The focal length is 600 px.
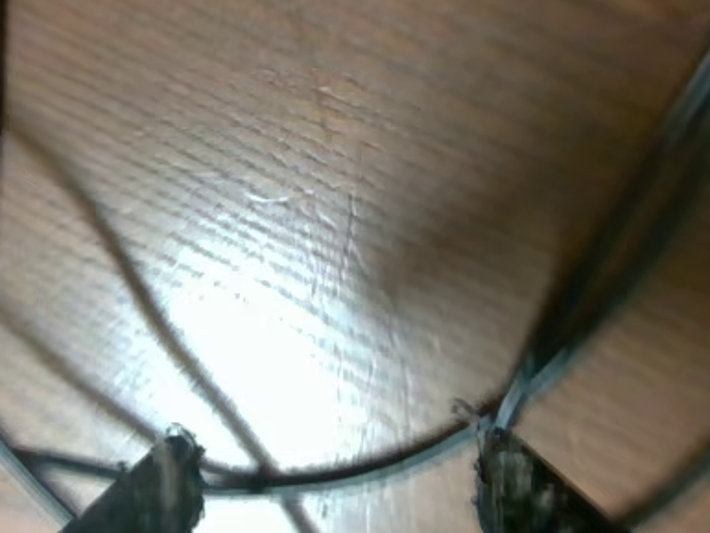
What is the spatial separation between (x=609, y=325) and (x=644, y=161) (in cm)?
3.3

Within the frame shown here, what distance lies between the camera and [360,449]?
143mm

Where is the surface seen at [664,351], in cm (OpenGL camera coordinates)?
(6.3, -1.7, -12.4)

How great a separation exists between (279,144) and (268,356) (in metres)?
0.050

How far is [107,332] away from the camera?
0.490 ft

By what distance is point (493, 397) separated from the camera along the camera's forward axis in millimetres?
134

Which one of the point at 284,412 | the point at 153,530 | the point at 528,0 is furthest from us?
the point at 284,412

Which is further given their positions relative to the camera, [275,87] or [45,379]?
[45,379]

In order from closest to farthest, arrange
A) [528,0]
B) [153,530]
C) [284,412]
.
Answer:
[153,530], [528,0], [284,412]

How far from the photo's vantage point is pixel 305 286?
0.136 m

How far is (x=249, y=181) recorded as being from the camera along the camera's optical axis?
5.26 inches

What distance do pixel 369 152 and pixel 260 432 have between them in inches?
2.88

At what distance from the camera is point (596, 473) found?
0.133m

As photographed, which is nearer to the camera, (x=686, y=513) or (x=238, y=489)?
(x=686, y=513)

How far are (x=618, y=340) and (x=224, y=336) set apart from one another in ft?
0.288

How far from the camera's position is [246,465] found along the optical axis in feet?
0.491

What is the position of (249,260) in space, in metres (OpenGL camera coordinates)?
(-0.024, 0.001, -0.138)

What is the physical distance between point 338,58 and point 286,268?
4.7 cm

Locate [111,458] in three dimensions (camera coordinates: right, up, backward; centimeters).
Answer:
(-6.6, -5.2, -15.8)

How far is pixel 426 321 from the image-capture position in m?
0.133

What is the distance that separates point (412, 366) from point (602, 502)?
0.170 feet

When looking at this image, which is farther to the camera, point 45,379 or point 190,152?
point 45,379

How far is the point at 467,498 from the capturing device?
14.0 cm
